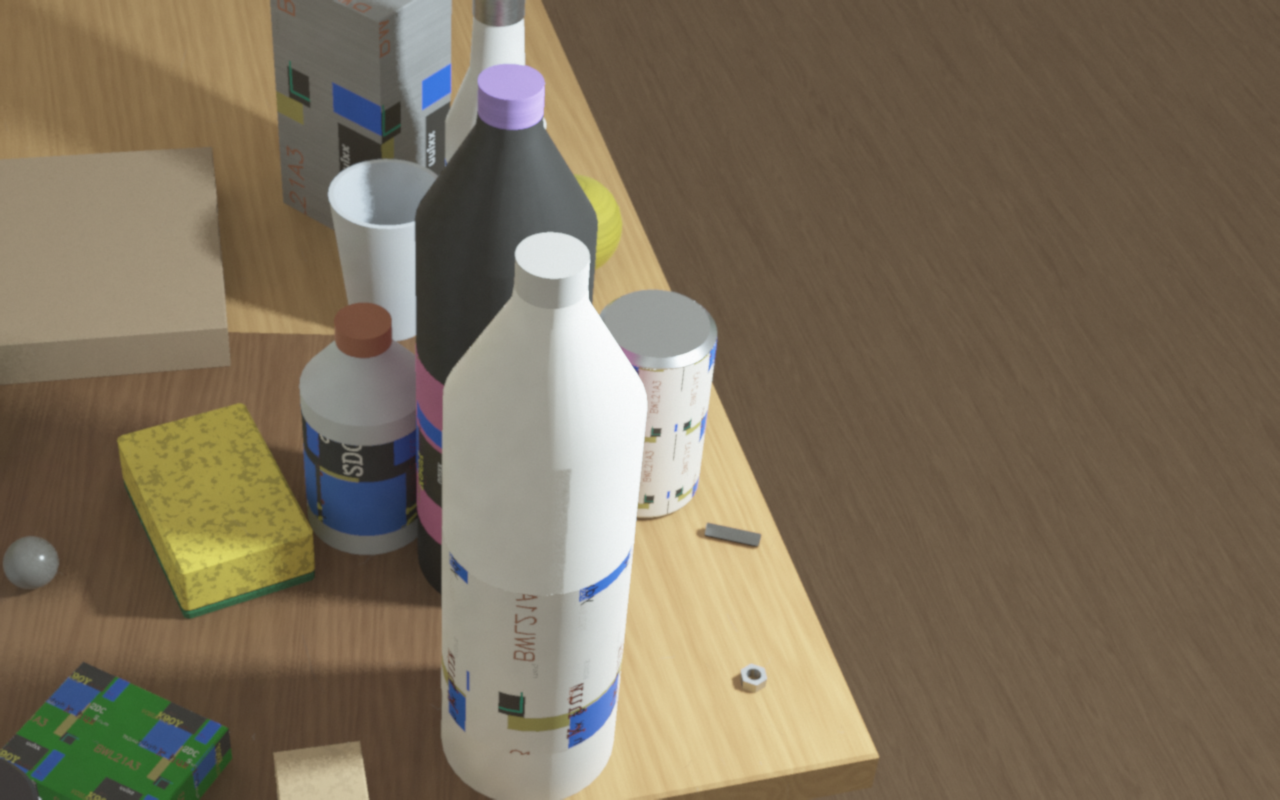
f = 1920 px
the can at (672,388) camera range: 1.035 metres
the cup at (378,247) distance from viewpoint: 1.142 metres
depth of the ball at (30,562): 1.014 metres
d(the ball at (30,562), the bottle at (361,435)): 0.188 metres
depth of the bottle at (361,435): 1.007 metres
